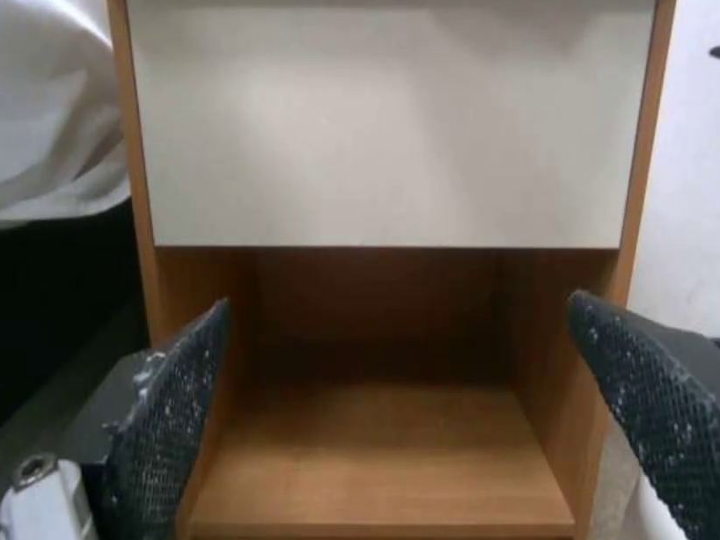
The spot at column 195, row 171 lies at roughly 13.0 inches from the camera.
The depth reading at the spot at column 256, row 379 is 23.5 inches.
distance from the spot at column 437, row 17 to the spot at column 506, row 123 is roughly 3.0 inches
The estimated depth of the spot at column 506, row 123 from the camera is 12.5 inches.
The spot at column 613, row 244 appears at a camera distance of 13.4 inches.
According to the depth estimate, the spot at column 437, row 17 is 11.9 inches from the camera.
